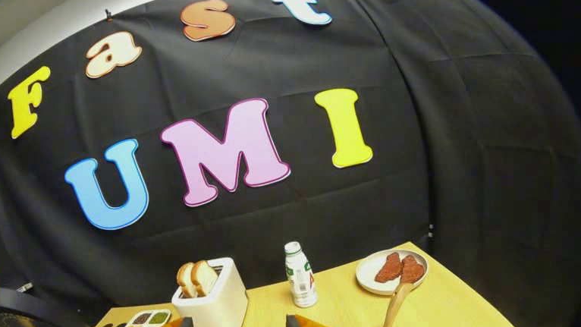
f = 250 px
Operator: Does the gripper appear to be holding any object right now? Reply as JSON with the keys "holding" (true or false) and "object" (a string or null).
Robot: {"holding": false, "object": null}
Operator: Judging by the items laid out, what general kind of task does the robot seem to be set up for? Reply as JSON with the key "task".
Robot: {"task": "handling or preparing food"}
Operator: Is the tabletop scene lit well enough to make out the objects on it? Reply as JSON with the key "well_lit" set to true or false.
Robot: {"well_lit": true}
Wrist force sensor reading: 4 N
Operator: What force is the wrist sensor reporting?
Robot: The wrist sensor is reporting a force of 4 N.
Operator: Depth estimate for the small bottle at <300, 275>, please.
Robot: 52.5 cm
